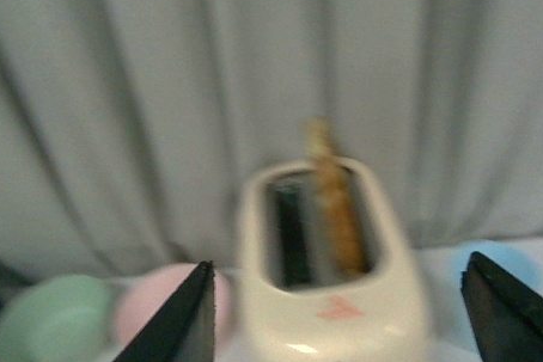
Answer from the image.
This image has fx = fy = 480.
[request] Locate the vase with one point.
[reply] I don't see the vase anywhere in the frame.
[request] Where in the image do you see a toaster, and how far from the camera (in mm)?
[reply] 333,326, 300 mm
